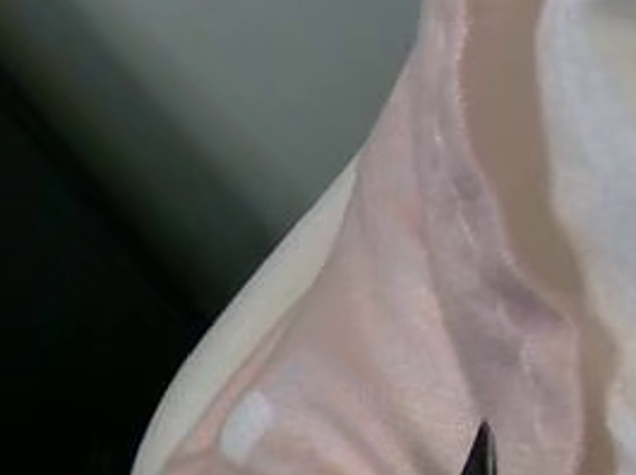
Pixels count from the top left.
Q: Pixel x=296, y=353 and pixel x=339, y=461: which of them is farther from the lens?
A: pixel x=296, y=353
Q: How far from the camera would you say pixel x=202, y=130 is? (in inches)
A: roughly 39.0 in
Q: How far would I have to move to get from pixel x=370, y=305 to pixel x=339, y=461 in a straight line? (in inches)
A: roughly 0.9 in
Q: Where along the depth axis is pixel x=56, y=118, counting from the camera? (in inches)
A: roughly 38.6 in
